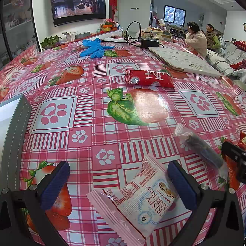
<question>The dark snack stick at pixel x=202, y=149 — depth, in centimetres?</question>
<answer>11.0 centimetres</answer>
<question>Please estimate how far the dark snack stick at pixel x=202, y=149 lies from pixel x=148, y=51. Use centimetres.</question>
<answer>37.1 centimetres</answer>
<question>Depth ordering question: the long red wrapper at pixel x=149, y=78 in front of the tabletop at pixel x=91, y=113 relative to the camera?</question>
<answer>no</answer>
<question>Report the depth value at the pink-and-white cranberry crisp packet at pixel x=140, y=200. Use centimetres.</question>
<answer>8.3 centimetres</answer>
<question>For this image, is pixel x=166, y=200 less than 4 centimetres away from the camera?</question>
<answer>no</answer>
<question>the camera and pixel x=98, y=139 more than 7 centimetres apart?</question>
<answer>yes</answer>
